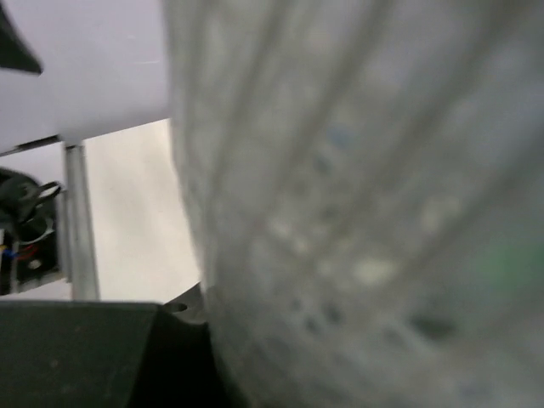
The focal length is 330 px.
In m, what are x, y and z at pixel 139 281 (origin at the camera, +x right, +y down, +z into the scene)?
(-0.231, 0.127, 0.578)

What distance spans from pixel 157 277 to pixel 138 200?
204 mm

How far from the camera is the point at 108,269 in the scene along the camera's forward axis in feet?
1.955

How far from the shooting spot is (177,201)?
2.302 feet

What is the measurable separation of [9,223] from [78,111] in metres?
0.357

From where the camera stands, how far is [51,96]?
30.14 inches

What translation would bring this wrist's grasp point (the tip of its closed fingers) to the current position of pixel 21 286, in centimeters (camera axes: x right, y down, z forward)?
(-43.1, 11.8, 42.5)

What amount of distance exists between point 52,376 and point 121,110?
0.943m

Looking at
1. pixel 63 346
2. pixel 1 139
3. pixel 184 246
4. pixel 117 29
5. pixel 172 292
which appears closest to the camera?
pixel 63 346

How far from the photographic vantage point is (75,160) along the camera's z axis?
799 mm

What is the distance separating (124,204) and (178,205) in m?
0.117

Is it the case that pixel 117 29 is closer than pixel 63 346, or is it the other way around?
pixel 63 346

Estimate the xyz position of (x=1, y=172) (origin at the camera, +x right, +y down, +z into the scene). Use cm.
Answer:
(-45.8, -6.2, 55.6)

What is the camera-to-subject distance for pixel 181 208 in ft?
2.255

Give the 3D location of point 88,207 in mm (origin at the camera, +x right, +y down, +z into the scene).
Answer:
(-388, -3, 698)

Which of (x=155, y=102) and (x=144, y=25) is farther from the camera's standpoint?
(x=155, y=102)

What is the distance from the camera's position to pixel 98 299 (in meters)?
0.560

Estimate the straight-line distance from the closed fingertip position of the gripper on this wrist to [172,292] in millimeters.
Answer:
462

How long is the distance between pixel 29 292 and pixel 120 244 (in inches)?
6.43

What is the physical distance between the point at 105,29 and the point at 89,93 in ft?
0.519

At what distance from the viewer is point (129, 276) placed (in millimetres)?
585

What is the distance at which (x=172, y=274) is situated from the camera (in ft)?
1.919

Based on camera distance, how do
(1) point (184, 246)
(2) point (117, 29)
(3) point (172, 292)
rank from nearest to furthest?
(3) point (172, 292)
(1) point (184, 246)
(2) point (117, 29)

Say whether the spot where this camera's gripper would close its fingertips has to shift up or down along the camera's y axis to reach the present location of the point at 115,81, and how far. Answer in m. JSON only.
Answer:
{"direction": "up", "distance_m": 0.325}

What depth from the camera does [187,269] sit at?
59.2cm

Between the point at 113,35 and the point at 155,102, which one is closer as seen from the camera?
the point at 113,35

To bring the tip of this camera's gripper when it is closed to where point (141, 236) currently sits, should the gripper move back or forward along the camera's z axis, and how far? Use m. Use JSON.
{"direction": "forward", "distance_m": 0.493}
